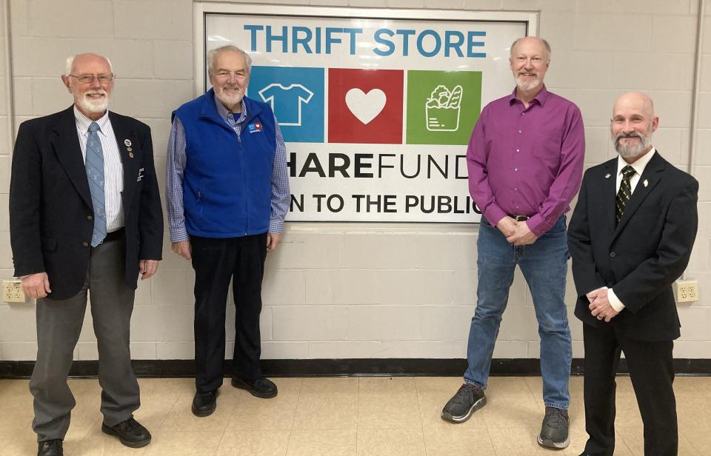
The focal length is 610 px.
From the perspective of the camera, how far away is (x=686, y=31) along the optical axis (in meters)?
3.20

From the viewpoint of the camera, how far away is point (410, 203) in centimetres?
332

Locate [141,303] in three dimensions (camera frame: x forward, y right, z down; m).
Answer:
(3.31, -1.17, 0.41)

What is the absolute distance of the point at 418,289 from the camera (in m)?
3.37

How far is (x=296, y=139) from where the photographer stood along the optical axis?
3.24 m

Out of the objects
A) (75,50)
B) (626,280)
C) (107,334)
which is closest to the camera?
(626,280)

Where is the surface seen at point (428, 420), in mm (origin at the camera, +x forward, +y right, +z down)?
(2879, 346, 914)

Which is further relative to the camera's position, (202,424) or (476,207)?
(476,207)

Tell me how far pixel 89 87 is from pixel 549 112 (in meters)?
1.92

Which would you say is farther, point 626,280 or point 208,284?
point 208,284

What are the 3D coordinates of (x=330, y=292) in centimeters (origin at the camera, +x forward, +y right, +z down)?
(336, -14, 35)

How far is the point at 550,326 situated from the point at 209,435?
1.61 m

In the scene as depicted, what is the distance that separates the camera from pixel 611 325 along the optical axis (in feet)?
7.03

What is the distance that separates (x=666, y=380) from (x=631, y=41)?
193cm

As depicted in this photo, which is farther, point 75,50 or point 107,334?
point 75,50

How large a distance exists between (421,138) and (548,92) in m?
0.76

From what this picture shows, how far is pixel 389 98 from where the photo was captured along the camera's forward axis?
3.24 meters

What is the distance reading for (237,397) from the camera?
3119 millimetres

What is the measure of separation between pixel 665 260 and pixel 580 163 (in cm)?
77

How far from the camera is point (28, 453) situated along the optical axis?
8.33 ft

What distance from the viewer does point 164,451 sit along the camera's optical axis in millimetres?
2584

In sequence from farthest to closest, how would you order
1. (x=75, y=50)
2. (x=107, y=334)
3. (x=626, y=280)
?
1. (x=75, y=50)
2. (x=107, y=334)
3. (x=626, y=280)

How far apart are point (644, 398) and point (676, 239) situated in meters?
0.57
